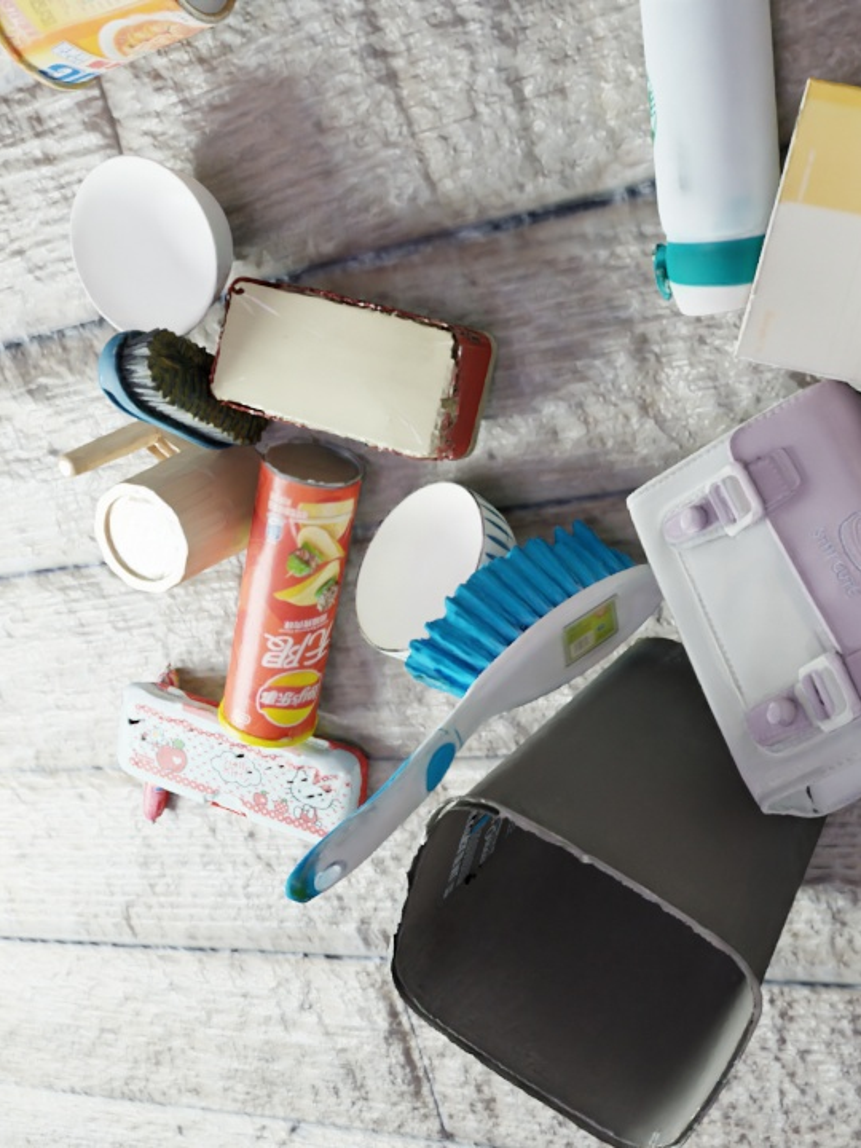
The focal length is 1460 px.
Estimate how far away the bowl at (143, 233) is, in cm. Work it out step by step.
Opposite edges: (143, 157), (143, 331)
Physical span parallel to the image plane ~ 11.3 cm
Span in the image = 331 - 157 = 174 px
Distance from the camera = focal length * physical span / span in the image = 1460 * 11.3 / 174 = 94.8 cm
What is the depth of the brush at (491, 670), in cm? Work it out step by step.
Opposite edges: (286, 882), (652, 573)
Physical span parallel to the image plane ~ 26.5 cm
Span in the image = sqrt((652 - 286)**2 + (882 - 573)**2) = 479 px
Distance from the camera = focal length * physical span / span in the image = 1460 * 26.5 / 479 = 80.8 cm
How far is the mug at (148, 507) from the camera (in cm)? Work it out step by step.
Opposite edges: (59, 468), (259, 468)
Physical span parallel to the image plane ~ 13.8 cm
Span in the image = 259 - 59 = 200 px
Distance from the camera = focal length * physical span / span in the image = 1460 * 13.8 / 200 = 100.7 cm
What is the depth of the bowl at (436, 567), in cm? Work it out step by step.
Opposite edges: (487, 500), (360, 630)
Physical span parallel to the image plane ~ 11.6 cm
Span in the image = sqrt((487 - 360)**2 + (630 - 500)**2) = 182 px
Distance from the camera = focal length * physical span / span in the image = 1460 * 11.6 / 182 = 93.1 cm
